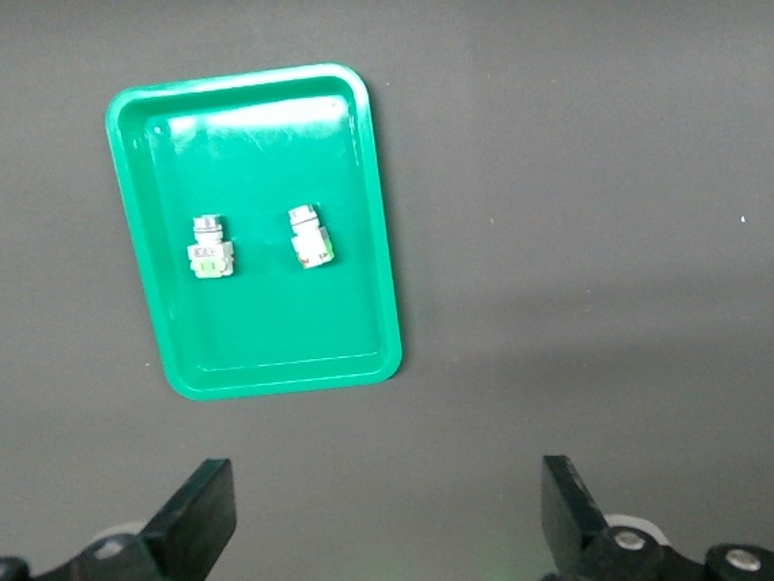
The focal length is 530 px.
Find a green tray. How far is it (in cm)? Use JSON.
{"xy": [248, 147], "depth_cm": 54.8}
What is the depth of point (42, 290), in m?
0.590
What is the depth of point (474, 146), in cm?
54.6
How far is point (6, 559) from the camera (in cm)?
10.0
